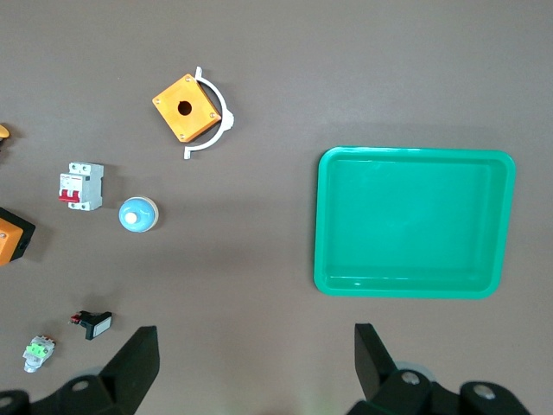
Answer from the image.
What distance is the spot at (157,247) from the camera at?
(A) 137 centimetres
(B) 92 centimetres
(C) 204 centimetres
(D) 61 centimetres
(D)
What's the distance to the spot at (422,367) from the camera position?
(A) 65 centimetres
(B) 34 centimetres
(A)
What's the range from the camera to the spot at (73,125)?
(A) 58 centimetres
(B) 121 centimetres
(A)
Distance of the spot at (139,128) from camera < 27 centimetres?
(A) No
(B) Yes
(A)
how far away is the spot at (239,35) from the camera in this shot
(A) 100 centimetres
(B) 181 centimetres
(C) 55 centimetres
(C)
What is the depth value of the spot at (93,240)?
(A) 107 centimetres
(B) 35 centimetres
(C) 61 centimetres
(D) 20 centimetres
(C)
How far into the scene is the spot at (518,140), counting from the camera?
(A) 32 centimetres
(B) 58 centimetres
(B)
Quick check: how far is the spot at (93,240) from the spot at (239,35)?
(A) 26 centimetres
(B) 45 centimetres
(C) 76 centimetres
(D) 129 centimetres
(B)
